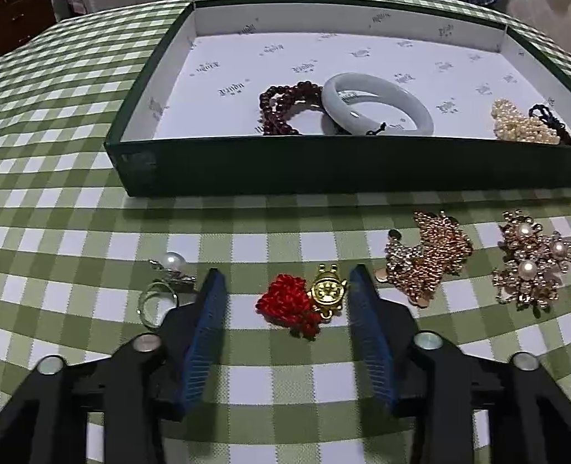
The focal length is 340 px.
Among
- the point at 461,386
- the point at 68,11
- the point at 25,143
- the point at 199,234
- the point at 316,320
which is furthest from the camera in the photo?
the point at 68,11

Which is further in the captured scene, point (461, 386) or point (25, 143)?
point (25, 143)

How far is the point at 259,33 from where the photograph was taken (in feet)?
0.89

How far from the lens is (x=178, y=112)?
0.20 meters

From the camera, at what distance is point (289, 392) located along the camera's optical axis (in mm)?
108

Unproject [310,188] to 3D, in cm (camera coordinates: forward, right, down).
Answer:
(15.7, 1.2, -2.0)

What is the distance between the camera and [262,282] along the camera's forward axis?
133mm

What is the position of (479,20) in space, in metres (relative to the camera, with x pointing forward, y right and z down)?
(0.256, 0.199, -0.209)

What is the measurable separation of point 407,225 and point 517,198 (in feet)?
0.25

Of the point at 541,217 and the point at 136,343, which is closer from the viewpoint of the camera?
the point at 136,343

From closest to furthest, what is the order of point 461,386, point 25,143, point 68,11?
point 461,386, point 25,143, point 68,11

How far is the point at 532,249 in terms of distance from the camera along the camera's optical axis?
0.414 ft

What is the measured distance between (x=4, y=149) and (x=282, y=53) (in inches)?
9.12

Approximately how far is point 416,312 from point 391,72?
189 mm

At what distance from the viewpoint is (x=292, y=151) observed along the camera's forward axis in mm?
135

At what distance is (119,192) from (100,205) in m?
0.01

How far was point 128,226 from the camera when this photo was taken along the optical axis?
14.7cm

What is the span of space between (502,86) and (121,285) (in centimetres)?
31.5

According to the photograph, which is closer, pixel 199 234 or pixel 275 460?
pixel 275 460

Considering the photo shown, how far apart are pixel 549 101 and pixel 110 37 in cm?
44.9

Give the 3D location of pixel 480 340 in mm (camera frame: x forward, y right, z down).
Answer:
(116, 77, 46)

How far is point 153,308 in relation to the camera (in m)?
0.12

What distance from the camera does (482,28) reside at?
10.36 inches
